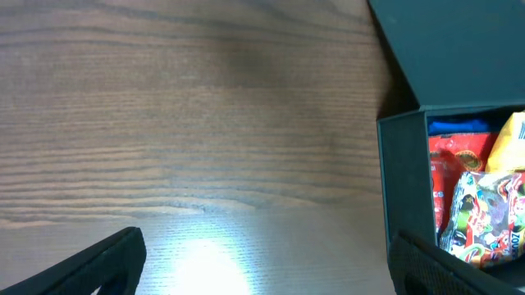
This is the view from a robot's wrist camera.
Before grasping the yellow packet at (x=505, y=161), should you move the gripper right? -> yes
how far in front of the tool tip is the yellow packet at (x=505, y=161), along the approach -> about 17.0 cm
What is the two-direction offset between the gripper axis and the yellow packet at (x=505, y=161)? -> right 25.1 cm, down 6.0 cm
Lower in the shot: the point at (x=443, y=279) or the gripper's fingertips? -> the point at (x=443, y=279)
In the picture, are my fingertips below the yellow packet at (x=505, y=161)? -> yes
